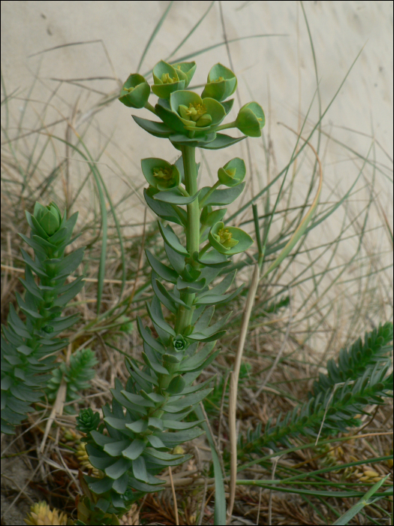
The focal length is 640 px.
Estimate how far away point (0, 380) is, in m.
0.362
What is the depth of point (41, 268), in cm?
33.8
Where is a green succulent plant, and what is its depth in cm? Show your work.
Location: (175, 290)
Edges: (111, 523), (216, 64)
Size in the image = √((216 − 111)² + (523 − 64)²) = 471 px
Physical size ≈ 21.4 cm
Distance from the camera = focal length × physical size ÷ size in the image = 640 × 21.4 ÷ 471 = 29.1 cm
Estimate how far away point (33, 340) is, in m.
0.356
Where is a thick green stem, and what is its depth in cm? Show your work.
Location: (190, 233)
Edges: (181, 332), (191, 147)
Size in the image = √((191 − 181)² + (332 − 147)²) = 185 px
Physical size ≈ 7.9 cm
Distance from the camera = focal length × physical size ÷ size in the image = 640 × 7.9 ÷ 185 = 27.3 cm
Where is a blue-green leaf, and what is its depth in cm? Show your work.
Location: (218, 298)
Edges: (195, 303), (242, 288)
Size in the image = √((242 − 195)² + (303 − 288)²) = 49 px
Physical size ≈ 2.2 cm
Distance from the camera = focal length × physical size ÷ size in the image = 640 × 2.2 ÷ 49 = 28.7 cm
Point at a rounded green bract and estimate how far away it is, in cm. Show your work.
Location: (160, 173)
Edges: (141, 161), (178, 185)
Size in the image = √((178 − 141)² + (185 − 161)²) = 44 px
Physical size ≈ 1.9 cm
Distance from the camera = focal length × physical size ÷ size in the image = 640 × 1.9 ÷ 44 = 27.6 cm
